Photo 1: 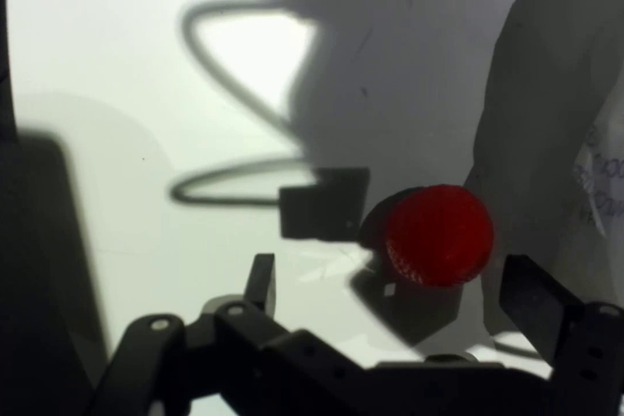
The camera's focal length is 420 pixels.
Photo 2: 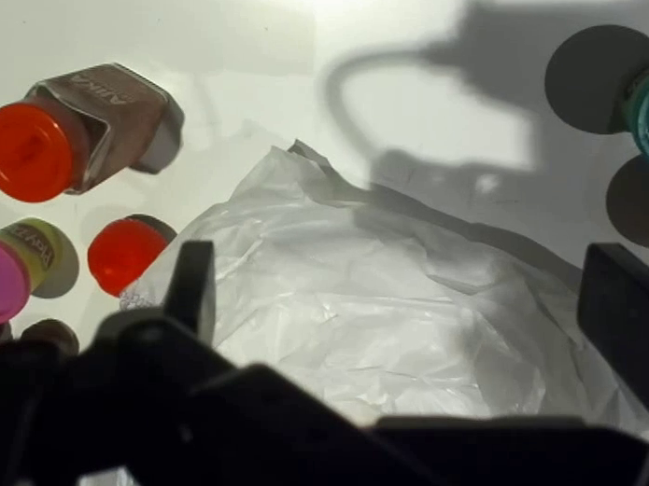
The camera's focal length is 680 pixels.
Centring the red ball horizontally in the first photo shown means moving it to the left.
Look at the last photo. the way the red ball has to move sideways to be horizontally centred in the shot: right.
